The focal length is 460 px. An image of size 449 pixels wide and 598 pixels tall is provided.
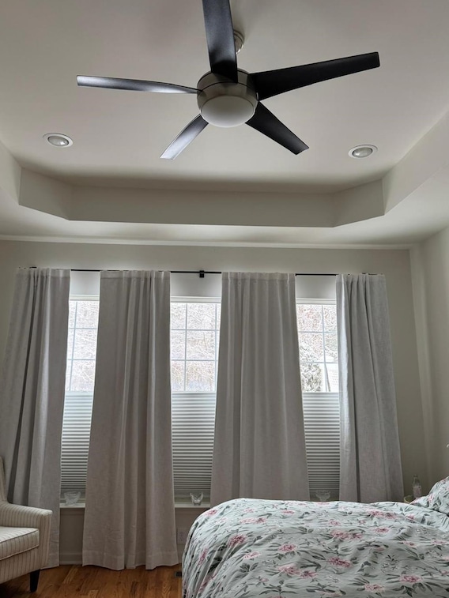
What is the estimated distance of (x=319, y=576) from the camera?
1754 millimetres

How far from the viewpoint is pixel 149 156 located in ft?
10.3

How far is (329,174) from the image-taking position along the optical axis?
11.4ft

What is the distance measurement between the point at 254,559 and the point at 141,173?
2.64 m

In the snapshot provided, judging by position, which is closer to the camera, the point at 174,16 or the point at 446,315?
the point at 174,16

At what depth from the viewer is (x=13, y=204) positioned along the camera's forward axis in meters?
3.28

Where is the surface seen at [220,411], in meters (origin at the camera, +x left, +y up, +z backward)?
(0.04, -0.95, -3.91)

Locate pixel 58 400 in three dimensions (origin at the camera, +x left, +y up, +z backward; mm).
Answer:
(1392, -845, -3835)

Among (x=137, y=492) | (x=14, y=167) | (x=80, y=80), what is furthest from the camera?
(x=137, y=492)

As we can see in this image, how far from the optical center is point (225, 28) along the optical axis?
1.52m

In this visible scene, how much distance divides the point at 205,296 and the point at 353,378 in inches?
58.6

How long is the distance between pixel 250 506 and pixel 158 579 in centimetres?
135

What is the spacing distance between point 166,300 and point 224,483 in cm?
161

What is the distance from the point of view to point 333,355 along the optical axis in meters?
4.32

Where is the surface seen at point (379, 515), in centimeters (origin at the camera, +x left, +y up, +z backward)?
(-85, -118, -257)

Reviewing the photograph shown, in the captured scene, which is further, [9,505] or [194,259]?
[194,259]

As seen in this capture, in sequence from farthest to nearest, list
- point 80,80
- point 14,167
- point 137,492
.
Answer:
point 137,492 > point 14,167 > point 80,80

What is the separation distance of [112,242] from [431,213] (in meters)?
2.69

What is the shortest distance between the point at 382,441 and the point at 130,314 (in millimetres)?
2414

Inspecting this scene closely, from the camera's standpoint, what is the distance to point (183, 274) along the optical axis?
4.23 m

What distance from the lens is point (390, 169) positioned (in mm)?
3388

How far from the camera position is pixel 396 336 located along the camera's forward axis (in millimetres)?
4283

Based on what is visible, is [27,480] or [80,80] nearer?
[80,80]
